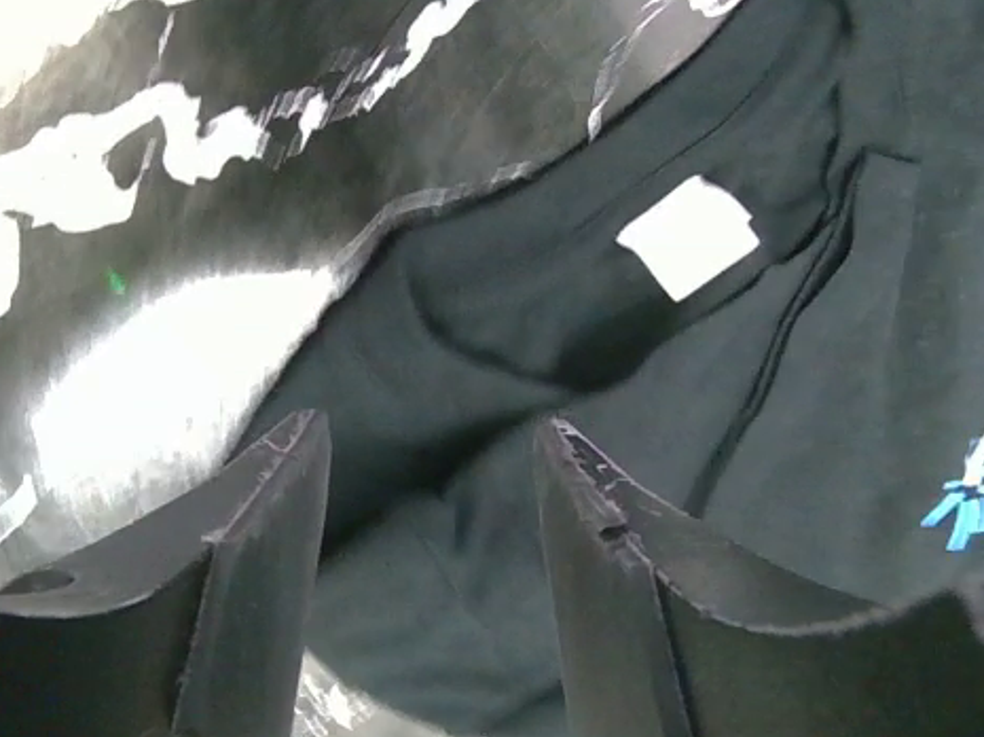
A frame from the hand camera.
Q1. If the photo were mistakenly rotated 180 degrees and then flipped top-to-bottom, which side of centre would the white label @ x=695, y=234 be on, right or left? Format: JSON
A1. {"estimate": "left"}

Q2. Would a sideways shift to the camera's left take the gripper toward or away from the white label @ x=695, y=234? Format: JSON
A2. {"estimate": "away from"}

